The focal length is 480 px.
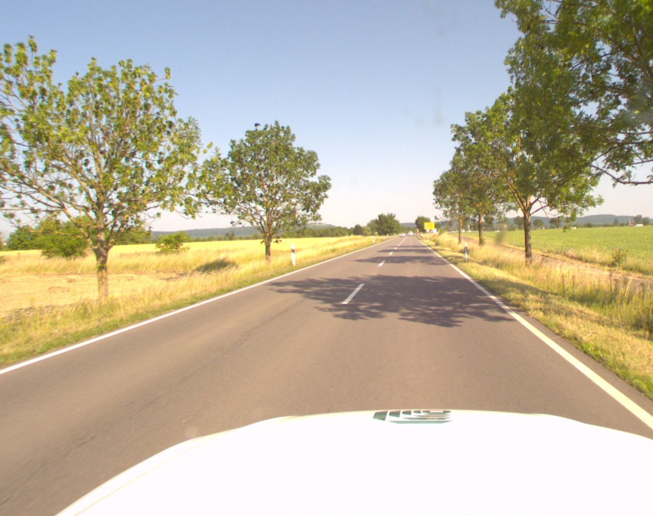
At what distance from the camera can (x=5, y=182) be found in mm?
13614

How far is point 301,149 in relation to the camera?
27.1m

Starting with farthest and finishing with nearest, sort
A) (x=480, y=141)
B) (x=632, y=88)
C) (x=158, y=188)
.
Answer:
(x=480, y=141), (x=158, y=188), (x=632, y=88)

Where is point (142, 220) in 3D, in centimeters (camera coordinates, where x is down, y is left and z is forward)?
(-105, 486, 1402)

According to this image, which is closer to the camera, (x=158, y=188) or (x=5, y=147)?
(x=5, y=147)

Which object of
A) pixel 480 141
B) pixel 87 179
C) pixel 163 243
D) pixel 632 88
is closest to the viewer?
pixel 632 88

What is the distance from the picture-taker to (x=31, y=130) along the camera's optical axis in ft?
38.4

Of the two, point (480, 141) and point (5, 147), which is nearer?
point (5, 147)

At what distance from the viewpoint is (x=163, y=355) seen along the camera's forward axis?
6.55 meters

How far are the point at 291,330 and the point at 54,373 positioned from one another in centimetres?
310

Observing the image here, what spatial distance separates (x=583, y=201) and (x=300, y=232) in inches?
702

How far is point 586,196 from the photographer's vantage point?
19494 mm

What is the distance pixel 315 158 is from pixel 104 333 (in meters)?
20.4

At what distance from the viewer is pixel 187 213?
14.2 m

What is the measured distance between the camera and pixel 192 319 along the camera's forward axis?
371 inches

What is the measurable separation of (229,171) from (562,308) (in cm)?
2383

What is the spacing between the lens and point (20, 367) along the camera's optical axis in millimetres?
6536

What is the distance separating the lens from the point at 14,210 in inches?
489

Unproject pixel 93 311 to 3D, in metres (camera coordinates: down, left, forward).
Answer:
(1.17, 5.16, 12.05)

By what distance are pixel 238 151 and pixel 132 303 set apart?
47.3 ft

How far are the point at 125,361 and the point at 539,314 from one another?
644cm

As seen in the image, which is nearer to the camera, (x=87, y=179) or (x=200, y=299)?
(x=200, y=299)

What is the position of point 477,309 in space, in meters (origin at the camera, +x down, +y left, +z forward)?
(0.99, -3.00, 9.03)
